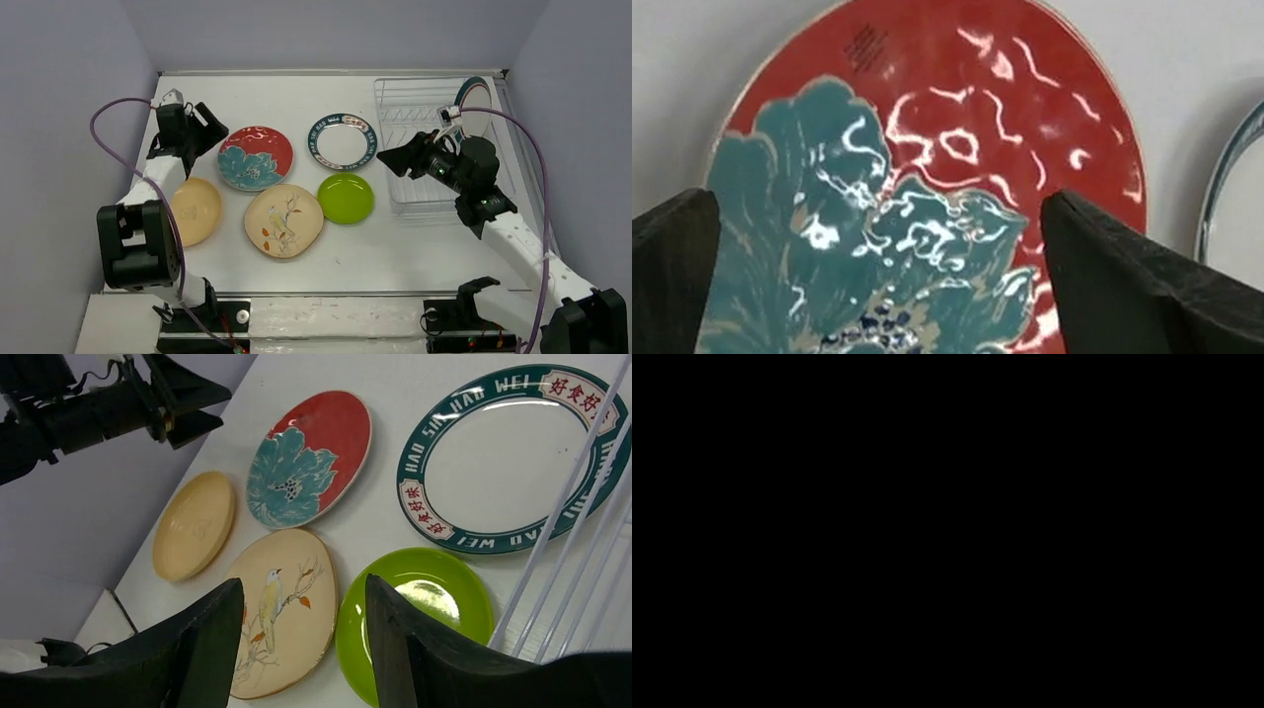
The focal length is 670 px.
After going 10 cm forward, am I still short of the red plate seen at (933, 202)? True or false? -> False
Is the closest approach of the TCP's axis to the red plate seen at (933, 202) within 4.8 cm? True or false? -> False
